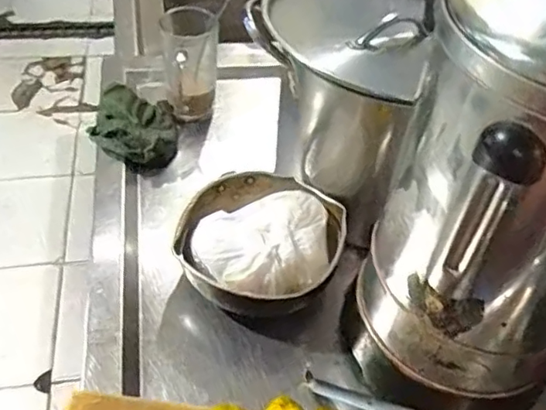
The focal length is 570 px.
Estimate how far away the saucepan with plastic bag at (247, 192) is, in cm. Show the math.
Edges: (172, 244), (344, 244)
Real size ≈ 21.1 cm
Size in the image = 344 - 172 = 172 px
Depth = focal length * real size / size in the image = 570 * 21.1 / 172 = 69.9 cm
